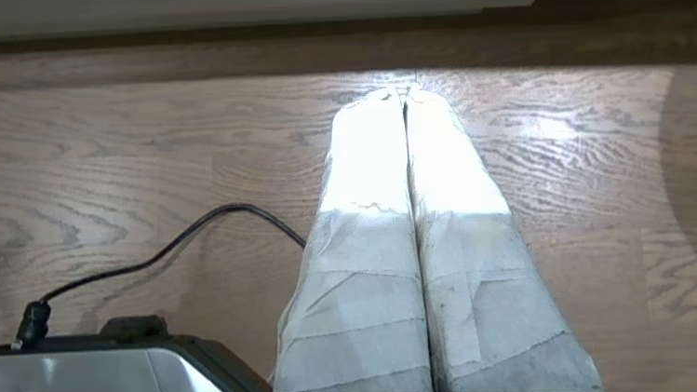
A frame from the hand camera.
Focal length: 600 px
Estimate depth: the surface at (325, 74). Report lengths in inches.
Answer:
33.8in
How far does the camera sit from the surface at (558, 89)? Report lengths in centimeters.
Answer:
83.5cm
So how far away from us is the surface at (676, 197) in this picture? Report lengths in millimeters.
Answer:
817mm
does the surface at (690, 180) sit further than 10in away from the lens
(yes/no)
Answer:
yes
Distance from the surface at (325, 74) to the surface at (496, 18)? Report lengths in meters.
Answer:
0.260m
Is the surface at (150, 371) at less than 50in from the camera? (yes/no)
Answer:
yes
